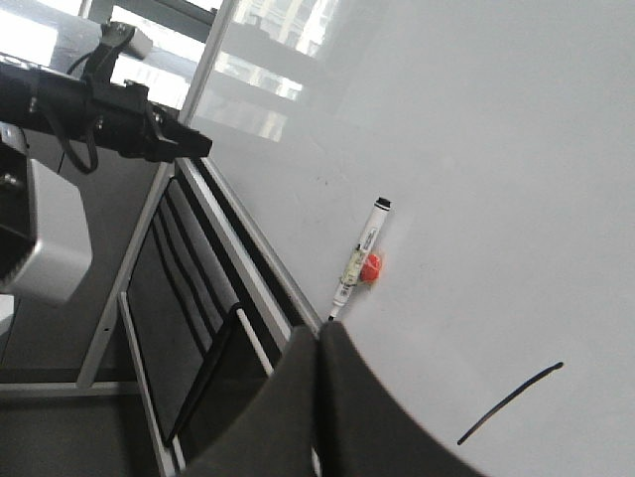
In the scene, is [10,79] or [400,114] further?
[400,114]

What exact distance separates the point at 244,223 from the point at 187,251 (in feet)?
0.699

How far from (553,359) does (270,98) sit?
1.774ft

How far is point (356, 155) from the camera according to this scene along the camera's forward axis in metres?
0.542

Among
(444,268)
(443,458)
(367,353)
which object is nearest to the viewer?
(443,458)

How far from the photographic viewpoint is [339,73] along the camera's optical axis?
0.596 metres

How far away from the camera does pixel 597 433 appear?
302 mm

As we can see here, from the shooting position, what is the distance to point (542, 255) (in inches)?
13.79

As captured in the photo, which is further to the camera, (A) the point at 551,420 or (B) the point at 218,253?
(B) the point at 218,253

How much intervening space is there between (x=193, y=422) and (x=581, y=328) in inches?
25.42

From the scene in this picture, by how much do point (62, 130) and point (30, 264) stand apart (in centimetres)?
26.5

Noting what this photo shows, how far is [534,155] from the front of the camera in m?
0.369

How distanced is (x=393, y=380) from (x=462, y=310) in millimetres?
96

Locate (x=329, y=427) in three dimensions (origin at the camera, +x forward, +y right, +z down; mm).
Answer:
(84, 1, 34)

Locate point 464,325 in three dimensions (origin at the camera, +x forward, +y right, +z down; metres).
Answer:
(0.390, 0.115, 0.078)

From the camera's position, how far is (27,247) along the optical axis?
21.2cm

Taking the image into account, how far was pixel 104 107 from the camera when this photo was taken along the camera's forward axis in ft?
1.459

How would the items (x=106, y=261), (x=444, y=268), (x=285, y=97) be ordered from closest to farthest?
(x=444, y=268) → (x=285, y=97) → (x=106, y=261)

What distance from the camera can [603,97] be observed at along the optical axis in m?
0.335

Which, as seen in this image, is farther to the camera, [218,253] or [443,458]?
[218,253]

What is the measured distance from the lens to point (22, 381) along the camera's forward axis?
1257mm

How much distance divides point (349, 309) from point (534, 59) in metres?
0.284

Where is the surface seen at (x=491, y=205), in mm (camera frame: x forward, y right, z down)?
(391, 137, -18)
